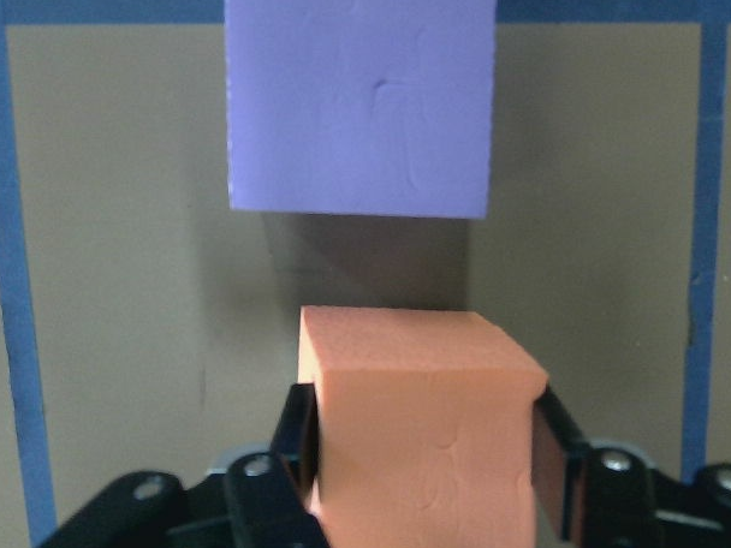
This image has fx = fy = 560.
[INFO] the spot at (136, 530) camera depth: 3.7 inches
[INFO] lens-to-spot at (67, 58) distance: 7.2 inches
[INFO] the spot at (114, 97) depth (from camera): 7.3 inches
